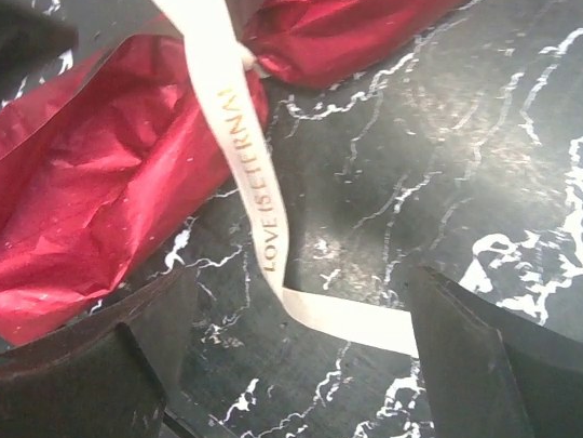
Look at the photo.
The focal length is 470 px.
camera to the spot at (352, 437) distance pls
Use a full sentence.
Relative to the camera, the spot at (352, 437) sits at a depth of 30.3 centimetres.
camera to the spot at (414, 187) distance pls
Use a full sentence.
Relative to the camera, the spot at (414, 187) sits at a depth of 27.3 centimetres.
camera to the spot at (373, 1) distance pls
Use a full sentence.
Relative to the camera, the spot at (373, 1) sits at a depth of 22.0 centimetres.
